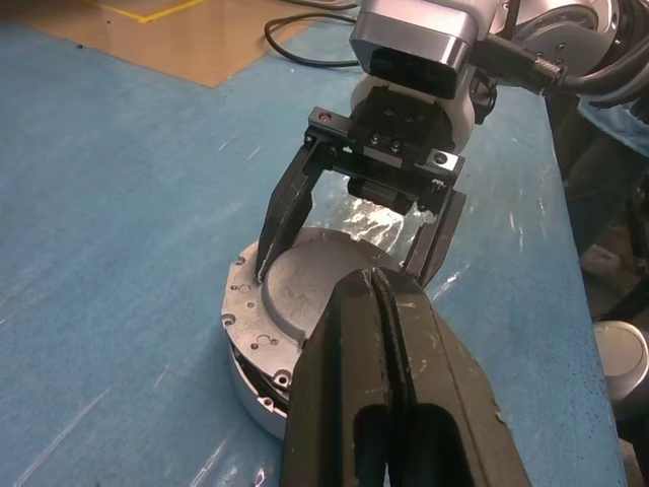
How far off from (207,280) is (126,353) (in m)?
0.06

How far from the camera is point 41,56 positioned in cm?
38.0

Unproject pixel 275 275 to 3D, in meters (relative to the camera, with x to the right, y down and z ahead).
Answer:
(-0.023, 0.013, 0.174)

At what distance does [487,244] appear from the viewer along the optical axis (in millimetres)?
288

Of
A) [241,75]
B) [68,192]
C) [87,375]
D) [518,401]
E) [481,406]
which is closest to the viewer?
[481,406]

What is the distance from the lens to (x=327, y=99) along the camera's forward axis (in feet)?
1.34

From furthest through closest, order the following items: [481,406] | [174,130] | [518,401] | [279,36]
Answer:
[279,36] → [174,130] → [518,401] → [481,406]

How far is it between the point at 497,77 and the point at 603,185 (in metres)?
0.99

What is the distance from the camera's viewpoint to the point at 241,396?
0.554 feet

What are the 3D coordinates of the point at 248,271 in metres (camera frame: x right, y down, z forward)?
(-0.036, 0.011, 0.184)

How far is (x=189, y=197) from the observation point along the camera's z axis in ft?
0.88

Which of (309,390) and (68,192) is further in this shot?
(68,192)

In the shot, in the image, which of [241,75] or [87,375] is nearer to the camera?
[87,375]

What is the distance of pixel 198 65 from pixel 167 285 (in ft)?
0.98

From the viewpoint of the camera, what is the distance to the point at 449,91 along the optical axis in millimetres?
150

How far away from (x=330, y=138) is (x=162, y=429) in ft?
0.49

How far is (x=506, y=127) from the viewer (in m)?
0.44

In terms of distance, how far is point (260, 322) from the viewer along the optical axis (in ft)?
0.54

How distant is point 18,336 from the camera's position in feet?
0.60

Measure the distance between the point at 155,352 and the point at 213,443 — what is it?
2.07 inches

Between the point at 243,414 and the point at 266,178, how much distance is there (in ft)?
0.58

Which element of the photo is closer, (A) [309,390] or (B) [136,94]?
(A) [309,390]

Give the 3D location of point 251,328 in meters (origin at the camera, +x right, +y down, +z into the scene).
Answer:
(-0.031, 0.034, 0.163)
